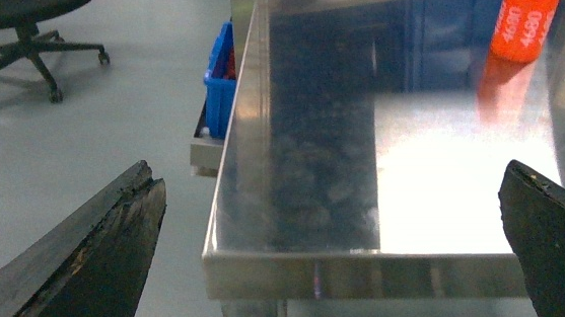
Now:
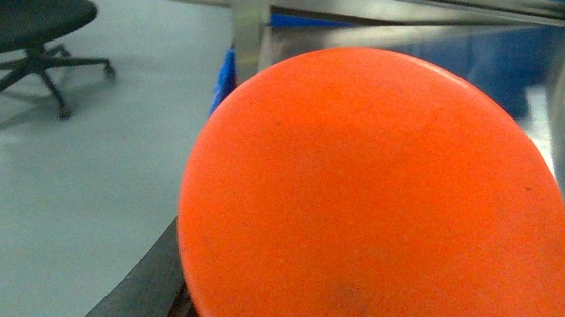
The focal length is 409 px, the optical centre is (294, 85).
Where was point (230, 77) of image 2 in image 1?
[227, 47]
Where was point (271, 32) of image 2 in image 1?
out of view
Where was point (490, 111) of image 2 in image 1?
moved
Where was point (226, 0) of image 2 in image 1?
out of view
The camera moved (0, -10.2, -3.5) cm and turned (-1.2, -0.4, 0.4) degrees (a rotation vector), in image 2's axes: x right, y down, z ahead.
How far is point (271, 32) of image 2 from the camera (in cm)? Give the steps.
Same point in image 1: out of view, so can't triangulate
Estimated depth ≈ 69.7 cm
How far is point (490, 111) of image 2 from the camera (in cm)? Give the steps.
Same point in image 1: it moved, so can't triangulate
Estimated depth ≈ 7.2 cm
